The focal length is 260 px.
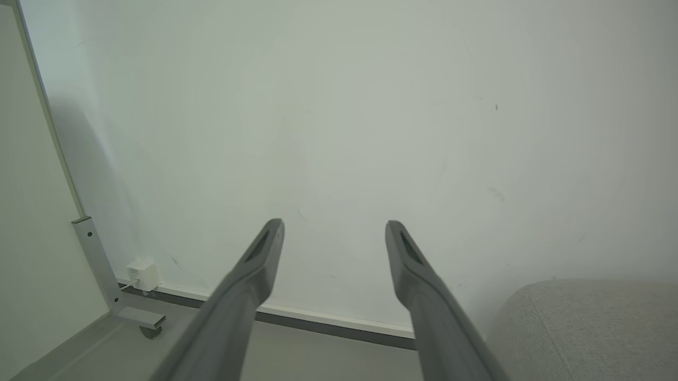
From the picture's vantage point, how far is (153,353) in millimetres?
736

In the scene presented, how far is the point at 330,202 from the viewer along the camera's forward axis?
620 mm

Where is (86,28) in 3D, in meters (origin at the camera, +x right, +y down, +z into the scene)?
(-0.663, -0.481, 0.646)

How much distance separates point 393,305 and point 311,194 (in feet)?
1.179

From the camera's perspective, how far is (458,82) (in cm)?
45.9

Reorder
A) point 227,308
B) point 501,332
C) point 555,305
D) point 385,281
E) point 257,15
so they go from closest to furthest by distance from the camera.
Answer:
1. point 227,308
2. point 555,305
3. point 501,332
4. point 257,15
5. point 385,281

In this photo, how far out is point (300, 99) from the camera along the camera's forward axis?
0.553 meters

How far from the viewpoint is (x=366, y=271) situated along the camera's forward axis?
662 mm

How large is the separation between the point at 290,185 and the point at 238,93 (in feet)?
0.776

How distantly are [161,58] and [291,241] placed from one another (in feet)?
1.794

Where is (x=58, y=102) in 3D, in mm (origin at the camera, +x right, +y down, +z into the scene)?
(-879, -340, 778)

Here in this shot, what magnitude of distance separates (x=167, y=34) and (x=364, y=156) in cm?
53.7

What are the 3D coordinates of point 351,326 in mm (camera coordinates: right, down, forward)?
(41, 326, 724)

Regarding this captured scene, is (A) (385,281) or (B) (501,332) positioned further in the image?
(A) (385,281)

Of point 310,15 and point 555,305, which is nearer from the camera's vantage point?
point 555,305

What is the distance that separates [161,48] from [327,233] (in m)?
0.593

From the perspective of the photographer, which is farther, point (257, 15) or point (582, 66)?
point (257, 15)

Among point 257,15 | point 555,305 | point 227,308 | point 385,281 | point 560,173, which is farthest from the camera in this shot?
point 385,281

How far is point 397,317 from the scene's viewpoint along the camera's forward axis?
0.688 meters

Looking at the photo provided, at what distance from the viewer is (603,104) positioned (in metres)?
0.406

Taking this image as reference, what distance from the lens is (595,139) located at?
16.81 inches

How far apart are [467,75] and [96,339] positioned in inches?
47.23

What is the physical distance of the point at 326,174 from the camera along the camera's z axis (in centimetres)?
59.7
